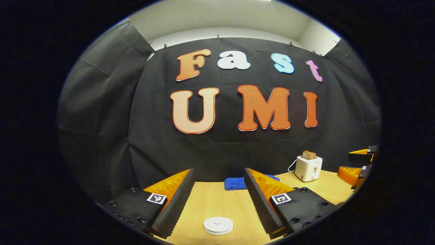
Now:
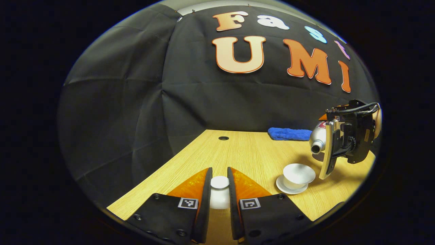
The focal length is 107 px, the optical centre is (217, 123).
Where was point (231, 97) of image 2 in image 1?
[186, 154]
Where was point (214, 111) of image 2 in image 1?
[173, 165]
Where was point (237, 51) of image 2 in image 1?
[191, 109]
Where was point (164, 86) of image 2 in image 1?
[130, 140]
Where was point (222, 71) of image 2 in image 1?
[178, 131]
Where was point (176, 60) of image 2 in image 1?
[140, 115]
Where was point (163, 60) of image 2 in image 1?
[130, 113]
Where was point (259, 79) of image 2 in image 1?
[211, 139]
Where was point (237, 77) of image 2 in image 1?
[192, 136]
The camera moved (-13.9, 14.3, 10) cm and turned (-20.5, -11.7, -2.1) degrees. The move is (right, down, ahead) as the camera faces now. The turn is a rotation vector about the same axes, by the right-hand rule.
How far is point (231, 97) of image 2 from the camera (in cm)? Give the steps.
Same point in image 1: (186, 154)
Lens distortion: too large to triangulate
Estimated depth: about 58.1 cm
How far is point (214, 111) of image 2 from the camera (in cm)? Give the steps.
Same point in image 1: (173, 165)
Lens distortion: too large to triangulate
Estimated depth: about 63.2 cm
